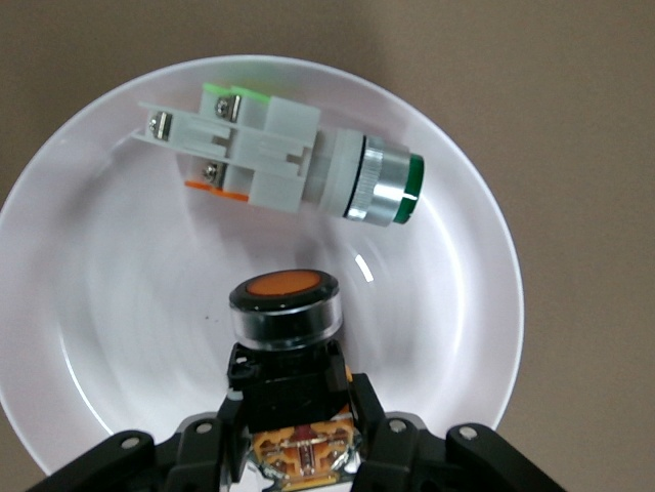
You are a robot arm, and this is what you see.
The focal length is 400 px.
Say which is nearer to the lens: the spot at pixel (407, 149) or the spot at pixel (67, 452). The spot at pixel (407, 149)
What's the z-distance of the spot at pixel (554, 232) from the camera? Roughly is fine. 152 mm
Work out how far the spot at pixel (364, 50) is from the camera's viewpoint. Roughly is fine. 137 mm
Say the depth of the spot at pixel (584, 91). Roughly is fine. 142 mm
